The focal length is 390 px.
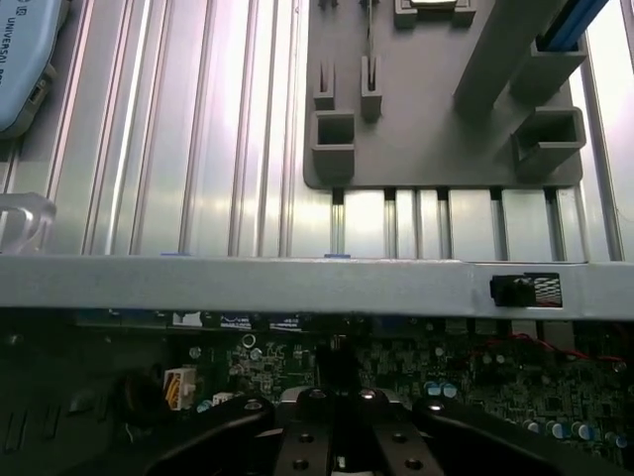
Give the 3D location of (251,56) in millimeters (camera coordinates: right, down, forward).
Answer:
(-57, -164, 342)

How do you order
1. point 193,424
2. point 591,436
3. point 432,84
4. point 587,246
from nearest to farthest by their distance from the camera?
point 193,424
point 591,436
point 587,246
point 432,84

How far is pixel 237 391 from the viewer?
0.835 feet

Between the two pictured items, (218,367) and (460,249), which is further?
(460,249)

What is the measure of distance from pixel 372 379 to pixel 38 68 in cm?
35.4

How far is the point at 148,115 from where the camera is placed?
1.094 feet

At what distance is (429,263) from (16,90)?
1.170 feet

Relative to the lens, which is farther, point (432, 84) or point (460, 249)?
point (432, 84)

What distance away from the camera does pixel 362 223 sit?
0.980ft

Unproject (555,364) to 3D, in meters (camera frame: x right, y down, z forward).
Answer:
(0.150, 0.076, 0.242)

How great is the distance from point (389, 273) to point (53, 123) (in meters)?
0.354

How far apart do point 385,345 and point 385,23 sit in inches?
10.56

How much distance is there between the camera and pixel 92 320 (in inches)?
6.18

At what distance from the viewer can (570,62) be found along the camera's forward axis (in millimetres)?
274

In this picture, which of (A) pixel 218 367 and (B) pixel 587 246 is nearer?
(A) pixel 218 367

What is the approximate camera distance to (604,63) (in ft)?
1.035

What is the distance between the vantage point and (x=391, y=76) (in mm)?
321

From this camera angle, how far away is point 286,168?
31.3 centimetres

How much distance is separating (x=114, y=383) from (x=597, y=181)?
0.354 metres

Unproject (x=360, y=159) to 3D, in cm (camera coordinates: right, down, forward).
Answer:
(3.4, -6.5, 30.5)

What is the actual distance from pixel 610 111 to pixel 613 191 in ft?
0.224

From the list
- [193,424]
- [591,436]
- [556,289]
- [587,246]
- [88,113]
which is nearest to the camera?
[193,424]

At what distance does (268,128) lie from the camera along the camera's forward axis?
1.061 ft
